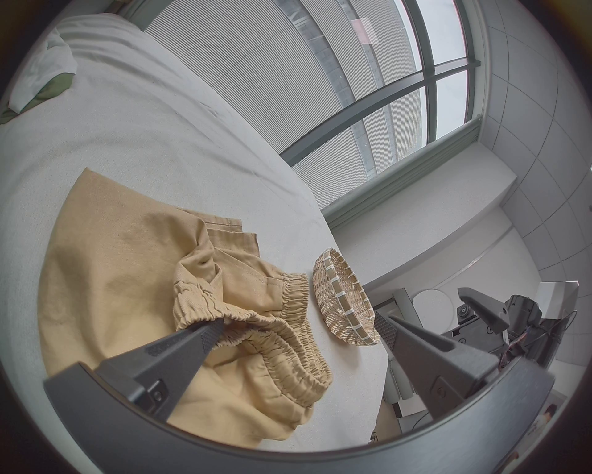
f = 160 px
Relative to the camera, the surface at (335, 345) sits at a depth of 29.7 cm.
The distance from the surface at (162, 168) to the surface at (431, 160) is 231.0 cm.
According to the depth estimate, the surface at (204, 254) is 12.8 cm from the camera.
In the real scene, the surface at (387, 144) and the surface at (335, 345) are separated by 168.2 cm, point to point.
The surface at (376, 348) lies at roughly 53.4 cm from the camera.
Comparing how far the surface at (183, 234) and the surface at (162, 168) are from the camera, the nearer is the surface at (183, 234).
